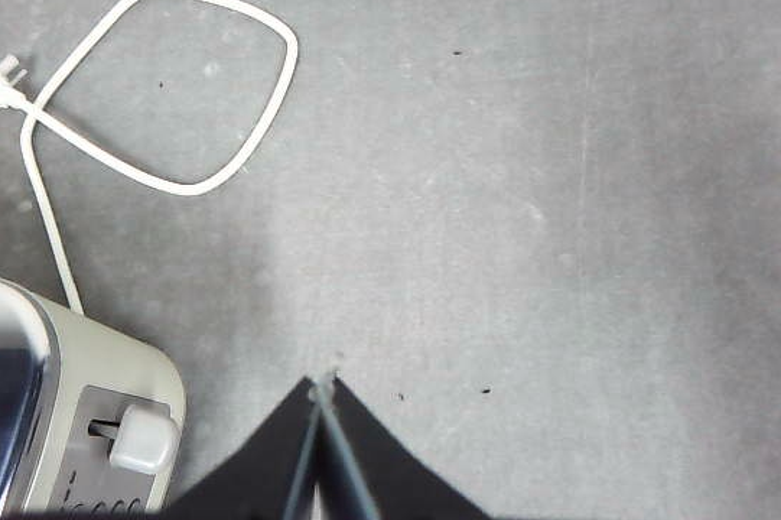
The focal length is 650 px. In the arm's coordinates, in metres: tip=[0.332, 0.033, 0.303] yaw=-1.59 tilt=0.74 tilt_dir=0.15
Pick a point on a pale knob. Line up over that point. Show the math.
Pale knob: pixel (142, 439)
Going straight down, the gripper lands at: (394, 468)
Offset right in the picture ≈ -0.101 m
Offset up in the picture ≈ 0.003 m
Picture right, in the arm's axes = (cos(yaw), sin(yaw)) = (cos(-1.59), sin(-1.59)) = (-0.019, -1.000)
Picture up, in the arm's axes = (-sin(yaw), cos(yaw)) = (1.000, -0.019)
Move = offset right × picture right + offset up × picture up = -0.101 × (-0.019, -1.000) + 0.003 × (1.000, -0.019) = (0.005, 0.101) m
Target = tip + move = (0.332, 0.033) + (0.005, 0.101) = (0.337, 0.134) m
Length of the move = √(0.005² + 0.101²) = 0.101 m
Lined up already (within 0.02 m)? 0.101 ≥ 0.02, so no
